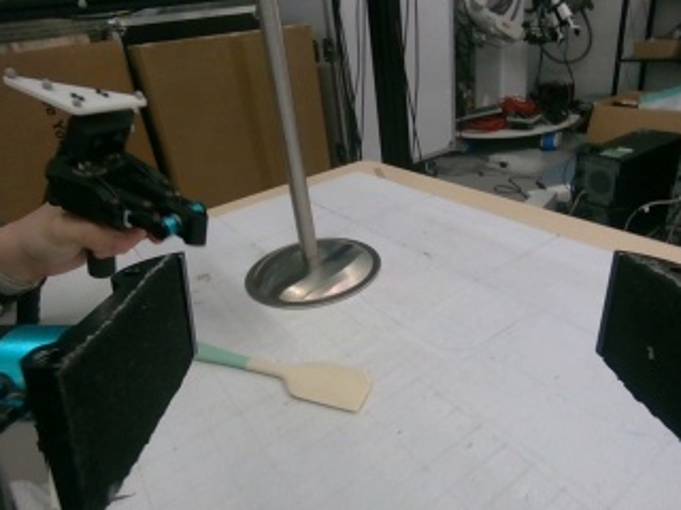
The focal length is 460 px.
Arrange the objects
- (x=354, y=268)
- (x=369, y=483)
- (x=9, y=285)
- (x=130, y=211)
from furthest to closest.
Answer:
(x=354, y=268), (x=9, y=285), (x=130, y=211), (x=369, y=483)

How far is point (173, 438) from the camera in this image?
32.0cm

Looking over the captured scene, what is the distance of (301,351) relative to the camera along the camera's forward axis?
0.387 metres

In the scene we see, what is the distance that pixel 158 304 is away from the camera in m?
0.082

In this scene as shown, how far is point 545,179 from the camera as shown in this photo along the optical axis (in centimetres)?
262.9

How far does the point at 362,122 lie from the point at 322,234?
160.1 cm

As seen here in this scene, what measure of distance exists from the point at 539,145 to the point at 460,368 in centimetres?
322.4

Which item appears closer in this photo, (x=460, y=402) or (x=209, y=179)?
(x=460, y=402)

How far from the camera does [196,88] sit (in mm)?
1988

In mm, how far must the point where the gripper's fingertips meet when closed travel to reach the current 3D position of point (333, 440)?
220

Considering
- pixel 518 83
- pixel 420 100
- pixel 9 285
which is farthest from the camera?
pixel 518 83

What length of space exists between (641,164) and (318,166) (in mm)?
1418

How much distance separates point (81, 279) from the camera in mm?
582

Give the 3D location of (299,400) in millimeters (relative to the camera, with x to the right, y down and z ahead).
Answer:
(-30, 106, 336)

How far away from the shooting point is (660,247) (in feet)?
1.515

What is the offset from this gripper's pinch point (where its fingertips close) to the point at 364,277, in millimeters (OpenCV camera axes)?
(15, 17, 366)

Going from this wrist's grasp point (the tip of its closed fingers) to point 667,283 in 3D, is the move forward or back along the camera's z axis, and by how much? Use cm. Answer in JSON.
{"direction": "back", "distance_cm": 3.7}

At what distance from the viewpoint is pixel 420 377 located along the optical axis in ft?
1.119

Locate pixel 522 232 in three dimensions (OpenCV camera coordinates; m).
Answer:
(0.208, -0.026, 0.526)

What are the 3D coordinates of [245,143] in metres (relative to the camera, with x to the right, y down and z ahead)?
(-0.442, -0.524, 2.173)

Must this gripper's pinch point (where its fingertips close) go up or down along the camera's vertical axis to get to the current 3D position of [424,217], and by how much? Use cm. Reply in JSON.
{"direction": "up", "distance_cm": 5.5}

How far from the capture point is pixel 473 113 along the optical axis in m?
3.439

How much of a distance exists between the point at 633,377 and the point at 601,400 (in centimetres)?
25.4

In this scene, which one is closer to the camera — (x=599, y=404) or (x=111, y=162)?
(x=599, y=404)

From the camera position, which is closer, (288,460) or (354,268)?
(288,460)

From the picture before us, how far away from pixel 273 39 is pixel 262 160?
188.2cm

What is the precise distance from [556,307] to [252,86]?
6.484 feet
